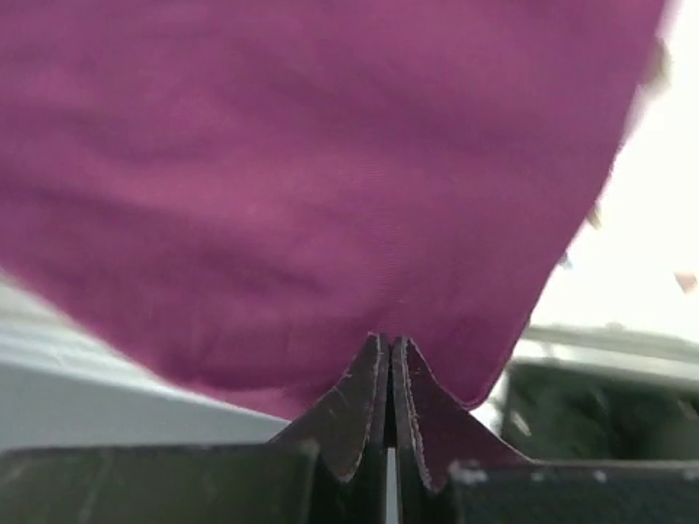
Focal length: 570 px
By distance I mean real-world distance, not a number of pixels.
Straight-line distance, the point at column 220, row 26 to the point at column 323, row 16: 2.0 in.
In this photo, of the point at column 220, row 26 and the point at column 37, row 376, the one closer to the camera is the point at column 220, row 26.
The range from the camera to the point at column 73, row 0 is 11.8 in.
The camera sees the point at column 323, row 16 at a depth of 10.4 in.
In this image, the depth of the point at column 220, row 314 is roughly 11.7 in.
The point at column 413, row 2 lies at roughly 9.9 in from the camera.
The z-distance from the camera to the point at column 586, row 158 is 10.3 in.
